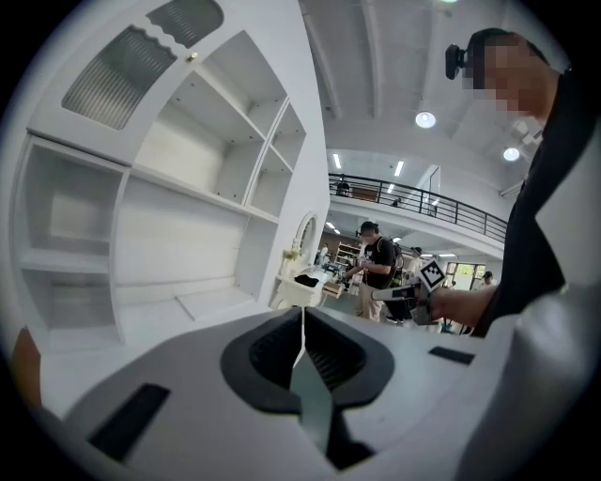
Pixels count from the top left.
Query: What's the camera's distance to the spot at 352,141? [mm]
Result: ~4146 mm
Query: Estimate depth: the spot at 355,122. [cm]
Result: ~384.0 cm
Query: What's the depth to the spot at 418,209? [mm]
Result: ~3570 mm
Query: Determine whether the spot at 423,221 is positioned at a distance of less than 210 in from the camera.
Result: yes
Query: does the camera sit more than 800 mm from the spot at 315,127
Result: yes
